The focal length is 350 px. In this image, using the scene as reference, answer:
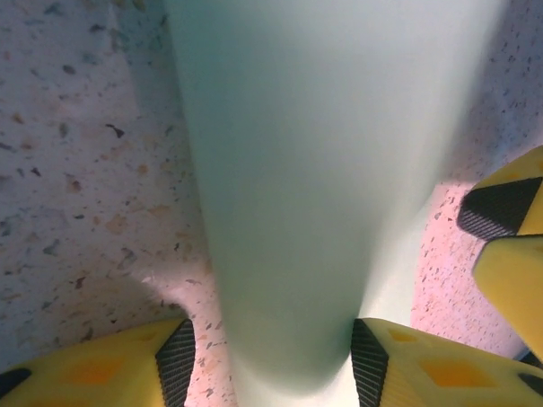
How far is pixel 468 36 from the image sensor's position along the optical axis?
11.0 centimetres

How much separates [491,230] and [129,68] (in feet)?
0.41

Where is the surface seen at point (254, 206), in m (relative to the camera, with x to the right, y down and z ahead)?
(-0.004, 0.001, 0.088)

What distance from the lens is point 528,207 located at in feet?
0.38

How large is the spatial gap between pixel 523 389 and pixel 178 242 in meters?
0.07

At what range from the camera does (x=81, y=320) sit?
7.4 cm

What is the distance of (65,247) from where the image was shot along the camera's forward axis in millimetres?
66

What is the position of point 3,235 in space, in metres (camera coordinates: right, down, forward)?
(-0.047, 0.006, 0.060)

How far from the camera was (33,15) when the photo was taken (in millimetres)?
51

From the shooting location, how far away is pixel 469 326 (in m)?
0.23

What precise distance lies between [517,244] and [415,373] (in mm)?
48

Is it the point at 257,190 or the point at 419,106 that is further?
the point at 419,106

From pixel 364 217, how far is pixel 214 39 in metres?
0.07

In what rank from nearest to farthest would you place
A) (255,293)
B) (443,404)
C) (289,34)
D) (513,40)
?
(443,404)
(289,34)
(255,293)
(513,40)

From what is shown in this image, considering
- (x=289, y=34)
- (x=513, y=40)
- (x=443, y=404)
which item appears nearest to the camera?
(x=443, y=404)

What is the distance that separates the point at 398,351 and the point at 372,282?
2.73 inches

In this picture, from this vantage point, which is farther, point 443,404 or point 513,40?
point 513,40

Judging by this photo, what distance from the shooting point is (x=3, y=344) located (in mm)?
67

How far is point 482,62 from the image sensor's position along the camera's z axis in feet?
0.39

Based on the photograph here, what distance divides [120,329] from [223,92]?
59mm

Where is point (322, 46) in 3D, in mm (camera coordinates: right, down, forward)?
(12, -36, 81)

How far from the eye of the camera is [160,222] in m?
0.08
